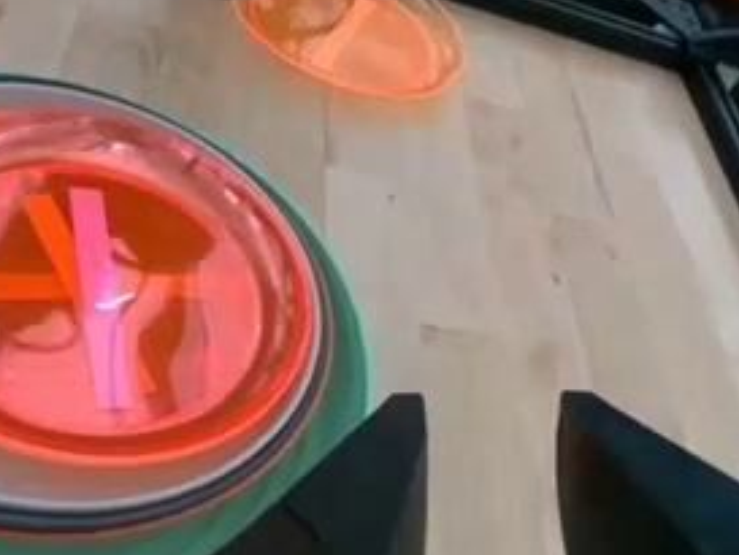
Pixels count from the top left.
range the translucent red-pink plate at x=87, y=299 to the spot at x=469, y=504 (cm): 17.3
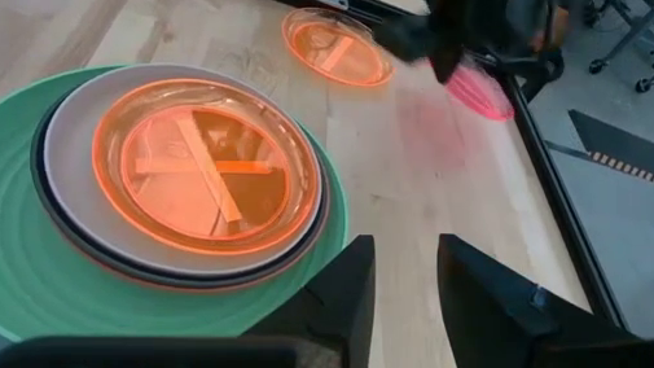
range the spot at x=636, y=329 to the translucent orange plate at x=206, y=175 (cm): 206.9
